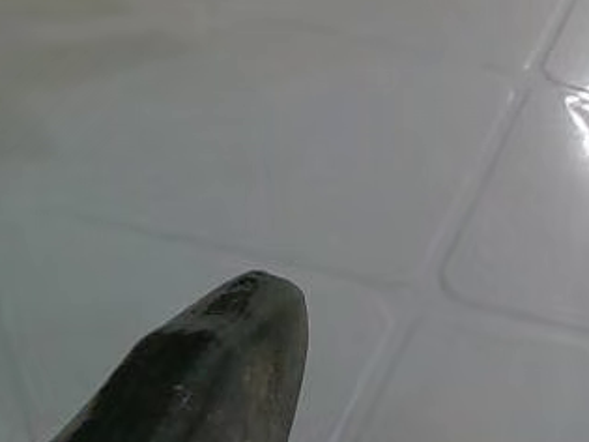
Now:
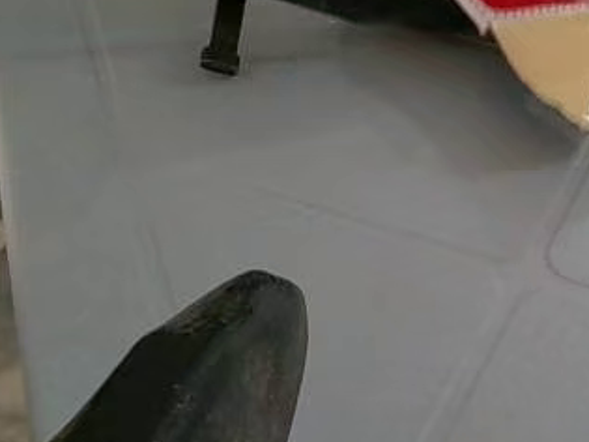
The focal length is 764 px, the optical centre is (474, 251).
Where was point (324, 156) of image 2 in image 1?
[192, 180]
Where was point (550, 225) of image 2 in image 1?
[446, 241]
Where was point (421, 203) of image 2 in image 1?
[302, 226]
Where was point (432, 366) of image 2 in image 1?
[313, 414]
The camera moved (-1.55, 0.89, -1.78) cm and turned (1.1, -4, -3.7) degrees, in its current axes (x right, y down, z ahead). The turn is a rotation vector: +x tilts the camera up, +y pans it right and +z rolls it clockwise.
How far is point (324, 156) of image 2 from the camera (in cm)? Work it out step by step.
Match in image 1: (192, 180)
Lens distortion: small
With the camera's turn undone = (192, 180) rotated by (-1.1, 4, 3.7) degrees = (256, 180)
Parallax in x = 256 − 324 = -68 px
Pixels from centre = 256 − 474 = -218 px
Depth = (focal length × move right − pixels from centre × move ahead) ÷ parallax = (764 × (-1.55) − (-218) × (-1.78)) ÷ (-68) = (-1184.2 − 388.04) ÷ (-68) = -1572.24 ÷ (-68) = 23.1 cm
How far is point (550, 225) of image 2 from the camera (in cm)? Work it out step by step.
Match in image 1: (446, 241)
Lens distortion: small
With the camera's turn undone = (446, 241) rotated by (-1.1, 4, 3.7) degrees = (500, 256)
Parallax in x = 500 − 550 = -50 px
Pixels from centre = 500 − 474 = 26 px
Depth = (focal length × move right − pixels from centre × move ahead) ÷ parallax = (764 × (-1.55) − 26 × (-1.78)) ÷ (-50) = (-1184.2 − (-46.28)) ÷ (-50) = -1137.92 ÷ (-50) = 22.8 cm
